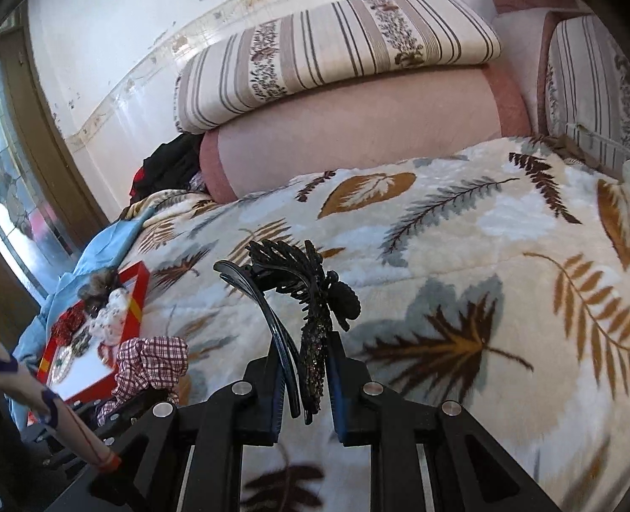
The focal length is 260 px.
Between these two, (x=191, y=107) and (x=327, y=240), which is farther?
(x=191, y=107)

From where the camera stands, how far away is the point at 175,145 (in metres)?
0.71

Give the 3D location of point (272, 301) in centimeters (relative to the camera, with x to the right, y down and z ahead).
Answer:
(-4.1, 4.5, 24.9)

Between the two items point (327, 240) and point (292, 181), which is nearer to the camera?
point (327, 240)

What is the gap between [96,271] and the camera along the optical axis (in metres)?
0.30

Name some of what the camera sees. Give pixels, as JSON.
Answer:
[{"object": "black hair clip", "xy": [303, 300]}]

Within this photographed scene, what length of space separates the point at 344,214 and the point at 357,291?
134mm

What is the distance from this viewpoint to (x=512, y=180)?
0.28 m

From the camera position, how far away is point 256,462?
0.13 m

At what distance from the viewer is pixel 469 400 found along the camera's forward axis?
123mm

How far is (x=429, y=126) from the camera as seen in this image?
424mm

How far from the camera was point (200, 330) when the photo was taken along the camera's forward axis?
25.1 centimetres

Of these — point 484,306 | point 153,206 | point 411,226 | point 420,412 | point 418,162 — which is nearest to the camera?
point 420,412

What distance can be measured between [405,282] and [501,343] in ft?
0.33

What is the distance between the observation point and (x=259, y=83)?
41.5 centimetres

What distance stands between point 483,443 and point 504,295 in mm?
165

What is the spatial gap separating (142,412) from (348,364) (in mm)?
138

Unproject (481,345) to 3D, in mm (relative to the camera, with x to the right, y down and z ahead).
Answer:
(119, 61, 149)
